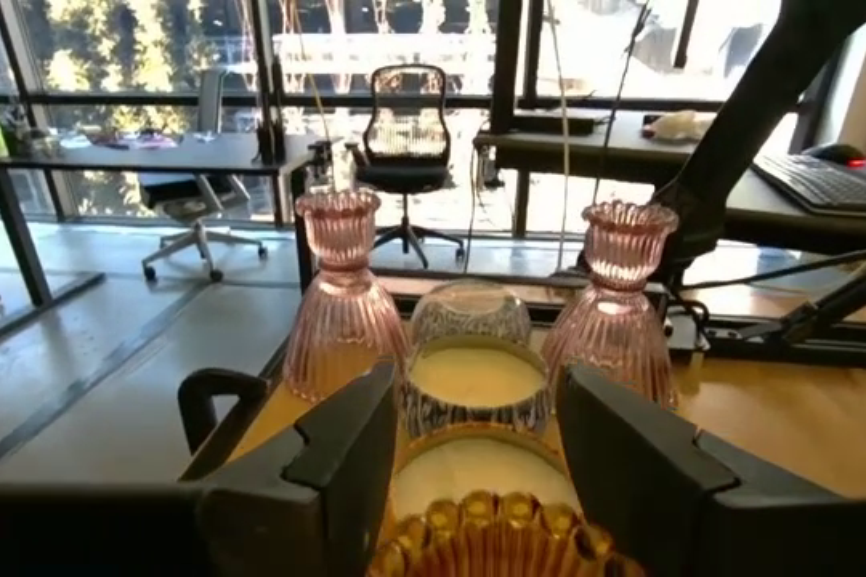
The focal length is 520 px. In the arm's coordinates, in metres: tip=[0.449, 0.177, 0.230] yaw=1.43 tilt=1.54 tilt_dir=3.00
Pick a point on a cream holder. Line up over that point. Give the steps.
Cream holder: pixel (470, 470)
Where the gripper would land: below the picture
Offset right in the picture ≈ 0.003 m
Offset up in the picture ≈ 0.036 m
Picture right, in the arm's axes = (cos(yaw), sin(yaw)) = (cos(1.43), sin(1.43)) = (0.140, 0.990)
Picture up, in the arm's axes = (-sin(yaw), cos(yaw)) = (-0.990, 0.140)
Move = offset right * picture right + offset up * picture up = 0.003 * (0.140, 0.990) + 0.036 * (-0.990, 0.140) = (-0.035, 0.008) m
Goal = tip + move = (0.449, 0.177) + (-0.035, 0.008) = (0.414, 0.185) m
Distance to move = sqrt((-0.035)^2 + 0.008^2) = 0.036 m
Lined up to begin with (within 0.02 m)? 0.036 >= 0.02, so no
